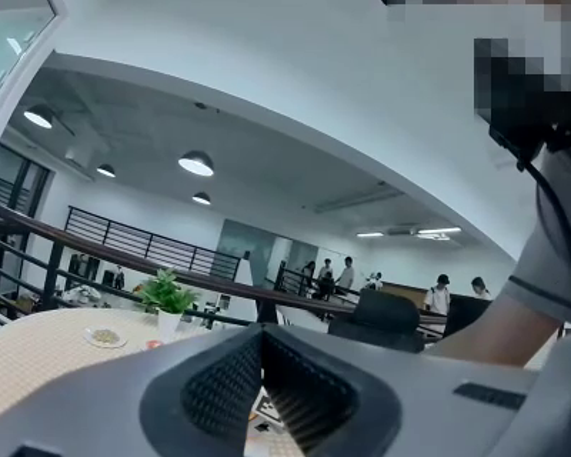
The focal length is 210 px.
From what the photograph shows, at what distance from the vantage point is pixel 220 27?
1263 millimetres

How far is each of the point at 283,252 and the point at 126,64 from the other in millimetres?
6720

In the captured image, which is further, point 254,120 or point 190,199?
point 190,199

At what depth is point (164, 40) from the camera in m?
1.08

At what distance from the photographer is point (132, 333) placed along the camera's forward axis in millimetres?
676

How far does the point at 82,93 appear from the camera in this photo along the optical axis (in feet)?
8.75

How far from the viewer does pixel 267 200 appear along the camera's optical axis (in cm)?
678.2

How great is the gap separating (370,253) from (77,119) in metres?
9.28

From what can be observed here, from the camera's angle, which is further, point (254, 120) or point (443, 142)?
point (443, 142)

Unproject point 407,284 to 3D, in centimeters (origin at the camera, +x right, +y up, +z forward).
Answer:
(373.6, -173.1, 615.3)

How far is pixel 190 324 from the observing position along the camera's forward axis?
3.267 ft

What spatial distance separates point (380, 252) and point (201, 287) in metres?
7.16

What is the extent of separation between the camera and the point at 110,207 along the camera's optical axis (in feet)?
17.78

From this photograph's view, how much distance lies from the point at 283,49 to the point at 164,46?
3.082ft

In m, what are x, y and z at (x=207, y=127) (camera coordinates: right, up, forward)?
(-1.590, 2.101, 3.999)

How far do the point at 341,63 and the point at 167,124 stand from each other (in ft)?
12.99

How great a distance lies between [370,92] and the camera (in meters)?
1.77

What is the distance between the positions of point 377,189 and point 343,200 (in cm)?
103.7

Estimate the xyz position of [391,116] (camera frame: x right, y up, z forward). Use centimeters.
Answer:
(104.5, 105.9, 183.8)

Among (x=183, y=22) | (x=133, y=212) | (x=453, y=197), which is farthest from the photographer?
(x=133, y=212)

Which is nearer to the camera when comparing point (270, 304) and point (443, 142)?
point (270, 304)

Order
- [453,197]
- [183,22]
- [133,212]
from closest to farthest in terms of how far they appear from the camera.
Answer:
[183,22] → [453,197] → [133,212]

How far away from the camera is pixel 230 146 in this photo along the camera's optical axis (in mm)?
4592
